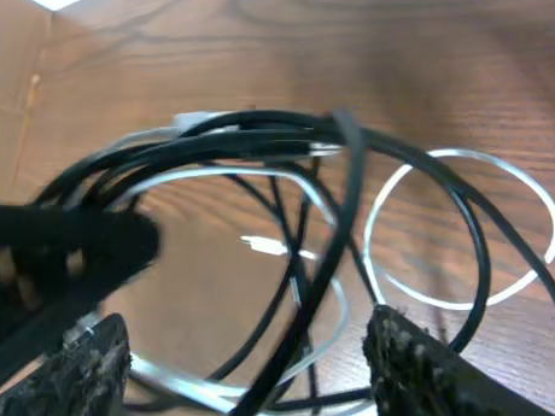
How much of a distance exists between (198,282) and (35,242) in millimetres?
311

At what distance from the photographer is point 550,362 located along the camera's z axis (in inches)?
9.68

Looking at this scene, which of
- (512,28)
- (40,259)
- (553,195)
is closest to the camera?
(40,259)

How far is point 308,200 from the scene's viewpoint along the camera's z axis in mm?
350

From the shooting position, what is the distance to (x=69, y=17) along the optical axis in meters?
0.687

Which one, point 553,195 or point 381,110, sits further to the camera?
point 381,110

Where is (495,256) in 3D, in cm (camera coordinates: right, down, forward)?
(14.0, 3.1, 26.9)

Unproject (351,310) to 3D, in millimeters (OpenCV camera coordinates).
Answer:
(57, 81, 315)

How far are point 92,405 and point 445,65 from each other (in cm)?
31.6

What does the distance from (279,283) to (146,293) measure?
7.48 inches

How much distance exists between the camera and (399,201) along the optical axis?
1.009 ft

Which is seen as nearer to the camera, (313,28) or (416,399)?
(416,399)

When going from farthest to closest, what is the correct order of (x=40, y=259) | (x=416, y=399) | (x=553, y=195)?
(x=553, y=195), (x=40, y=259), (x=416, y=399)

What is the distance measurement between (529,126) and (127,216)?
26.2cm

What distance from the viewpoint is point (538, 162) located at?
264 millimetres

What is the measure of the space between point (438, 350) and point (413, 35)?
1.002ft

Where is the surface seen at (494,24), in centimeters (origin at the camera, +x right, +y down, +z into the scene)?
(15.0, -12.8, 29.1)

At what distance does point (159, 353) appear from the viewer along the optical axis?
0.426 metres

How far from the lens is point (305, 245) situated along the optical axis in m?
0.346

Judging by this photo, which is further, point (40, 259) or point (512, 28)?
point (512, 28)

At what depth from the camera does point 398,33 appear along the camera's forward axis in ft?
1.076

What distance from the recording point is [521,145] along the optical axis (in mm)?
271

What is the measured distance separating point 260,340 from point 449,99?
0.250 meters
